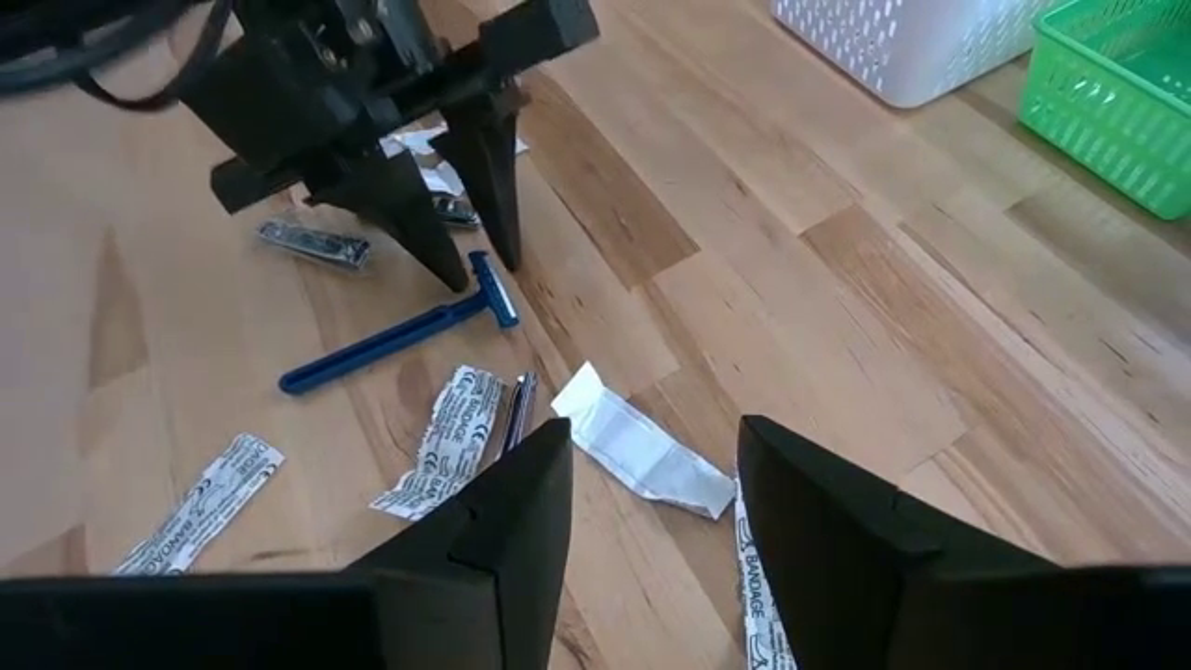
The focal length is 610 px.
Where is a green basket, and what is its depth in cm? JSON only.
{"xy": [1106, 103], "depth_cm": 27.0}
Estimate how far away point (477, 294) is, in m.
0.30
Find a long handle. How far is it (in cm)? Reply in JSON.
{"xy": [423, 326], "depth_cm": 29.0}
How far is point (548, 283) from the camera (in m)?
0.30
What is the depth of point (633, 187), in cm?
33.0
